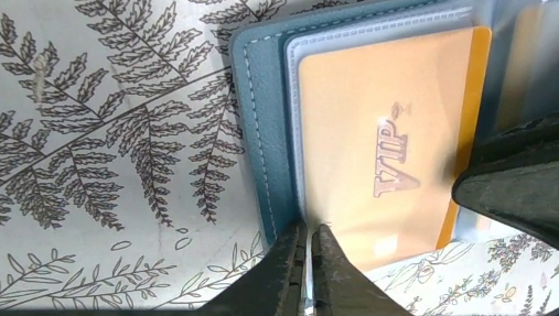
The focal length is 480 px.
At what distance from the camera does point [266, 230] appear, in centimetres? 14.4 centimetres
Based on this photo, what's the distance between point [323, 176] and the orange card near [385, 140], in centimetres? 2.1 centimetres
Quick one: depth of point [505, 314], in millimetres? 251 millimetres
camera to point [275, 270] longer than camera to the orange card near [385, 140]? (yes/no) no
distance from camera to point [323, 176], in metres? 0.136 metres
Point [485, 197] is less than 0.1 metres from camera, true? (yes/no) no
